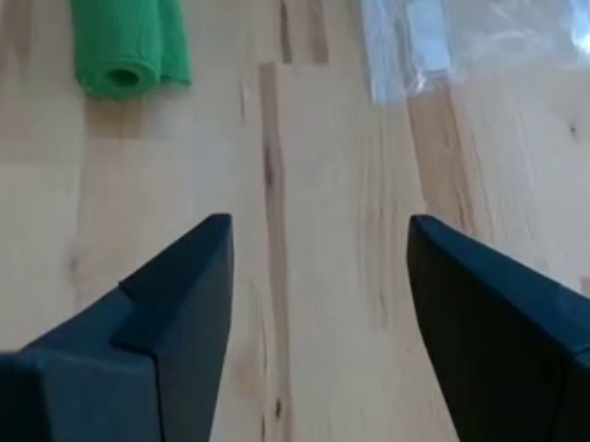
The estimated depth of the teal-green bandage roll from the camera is 26.3 centimeters.
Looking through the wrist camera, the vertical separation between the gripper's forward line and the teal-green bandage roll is 1.6 centimeters up.
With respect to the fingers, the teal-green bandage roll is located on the left.
